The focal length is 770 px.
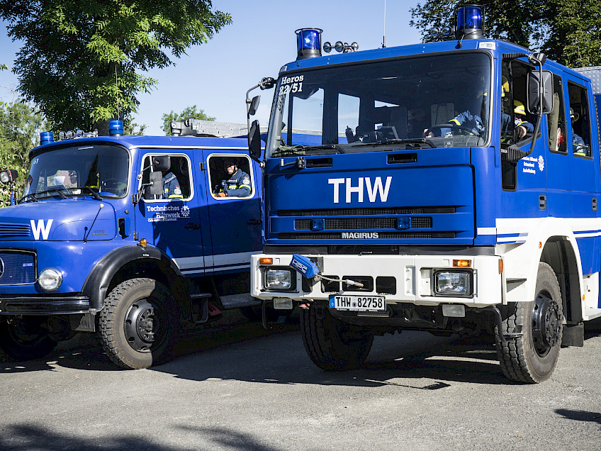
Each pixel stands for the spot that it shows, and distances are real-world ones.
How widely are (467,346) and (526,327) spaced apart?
2.70 m

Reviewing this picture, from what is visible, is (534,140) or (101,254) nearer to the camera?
(534,140)

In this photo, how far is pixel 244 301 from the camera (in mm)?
9846

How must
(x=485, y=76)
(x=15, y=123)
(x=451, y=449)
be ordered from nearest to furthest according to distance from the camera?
(x=451, y=449)
(x=485, y=76)
(x=15, y=123)

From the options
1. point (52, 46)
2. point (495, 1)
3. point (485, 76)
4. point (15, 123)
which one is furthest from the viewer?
point (15, 123)

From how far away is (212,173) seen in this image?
32.3 ft

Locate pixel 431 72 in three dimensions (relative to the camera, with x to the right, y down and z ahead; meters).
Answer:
(1.12, -1.30, 6.47)

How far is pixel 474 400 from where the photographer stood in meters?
6.42

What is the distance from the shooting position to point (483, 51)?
20.5ft

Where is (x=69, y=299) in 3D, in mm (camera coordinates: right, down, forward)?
(-2341, 749, 7867)

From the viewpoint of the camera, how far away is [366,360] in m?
8.55

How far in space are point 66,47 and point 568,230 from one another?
44.6 ft

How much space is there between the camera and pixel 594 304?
8.08 m

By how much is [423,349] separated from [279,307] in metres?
2.76

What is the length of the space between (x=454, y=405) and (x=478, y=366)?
1.81m

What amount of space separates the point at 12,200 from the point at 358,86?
5.19m

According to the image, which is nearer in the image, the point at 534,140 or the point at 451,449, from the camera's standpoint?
the point at 451,449

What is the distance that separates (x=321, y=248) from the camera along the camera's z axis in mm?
6799

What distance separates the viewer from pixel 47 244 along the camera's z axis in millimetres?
7960

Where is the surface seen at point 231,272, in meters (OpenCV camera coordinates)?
(-0.89, 0.61, 9.92)

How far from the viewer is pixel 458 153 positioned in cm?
605

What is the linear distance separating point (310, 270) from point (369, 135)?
1281 millimetres

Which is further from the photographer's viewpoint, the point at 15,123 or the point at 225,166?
the point at 15,123
